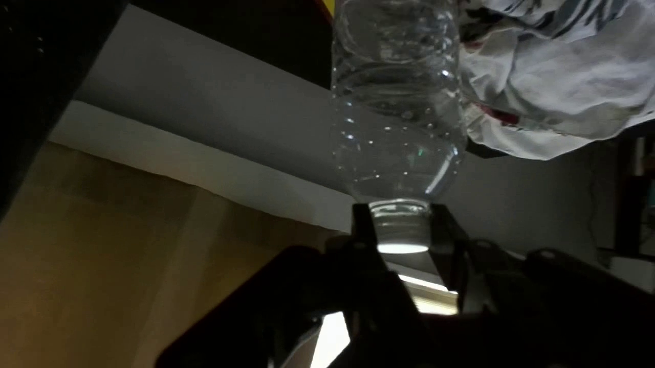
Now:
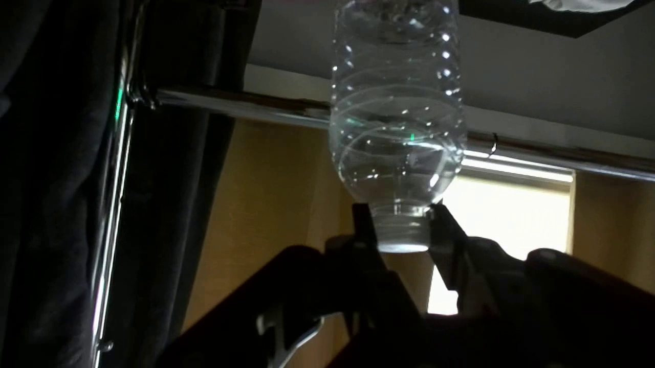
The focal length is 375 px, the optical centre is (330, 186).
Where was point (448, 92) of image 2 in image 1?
moved
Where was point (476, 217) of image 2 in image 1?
hidden
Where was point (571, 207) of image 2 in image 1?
hidden
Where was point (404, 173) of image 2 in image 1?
moved
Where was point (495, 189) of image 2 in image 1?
hidden
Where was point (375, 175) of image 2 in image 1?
moved
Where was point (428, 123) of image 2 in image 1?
moved
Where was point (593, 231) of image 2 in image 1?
hidden
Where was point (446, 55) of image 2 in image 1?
moved
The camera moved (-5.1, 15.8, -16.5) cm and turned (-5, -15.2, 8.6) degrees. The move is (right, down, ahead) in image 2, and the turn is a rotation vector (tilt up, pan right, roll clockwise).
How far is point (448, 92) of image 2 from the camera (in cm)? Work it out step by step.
Same point in image 1: it moved, so can't triangulate
Estimated depth ~ 15.1 cm
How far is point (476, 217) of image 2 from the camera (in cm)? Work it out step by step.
Same point in image 1: hidden, so can't triangulate
Estimated depth ~ 112.2 cm
